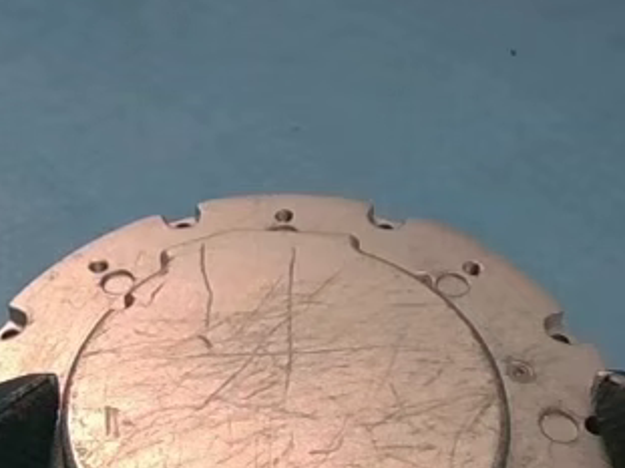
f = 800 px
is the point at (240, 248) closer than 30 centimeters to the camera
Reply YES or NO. YES
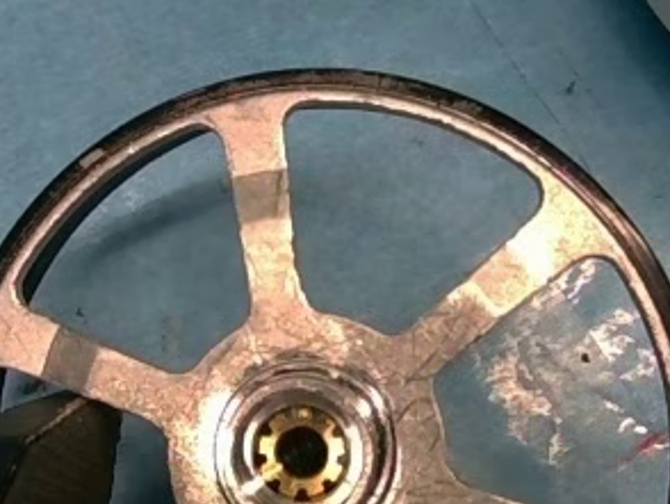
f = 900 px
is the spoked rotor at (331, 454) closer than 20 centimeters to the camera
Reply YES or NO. YES
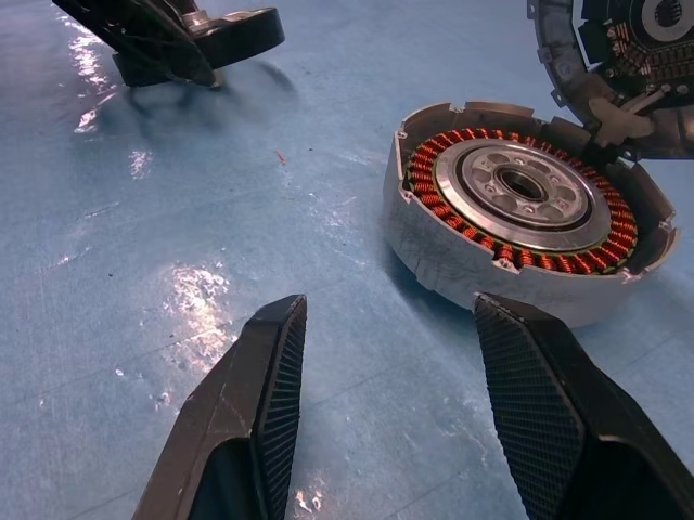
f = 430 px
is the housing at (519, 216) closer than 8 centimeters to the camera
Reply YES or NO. NO
